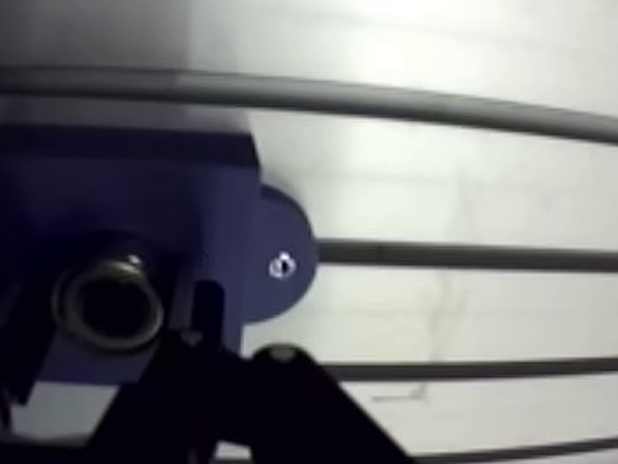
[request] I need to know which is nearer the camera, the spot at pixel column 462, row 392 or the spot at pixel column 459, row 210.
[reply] Going with the spot at pixel column 459, row 210.
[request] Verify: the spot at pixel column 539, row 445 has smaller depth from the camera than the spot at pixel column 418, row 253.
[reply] no
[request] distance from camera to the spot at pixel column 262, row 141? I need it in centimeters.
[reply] Approximately 19.3 cm.
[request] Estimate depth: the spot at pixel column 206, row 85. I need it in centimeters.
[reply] It's about 18.5 cm away.
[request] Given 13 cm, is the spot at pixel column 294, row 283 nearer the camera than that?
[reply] no
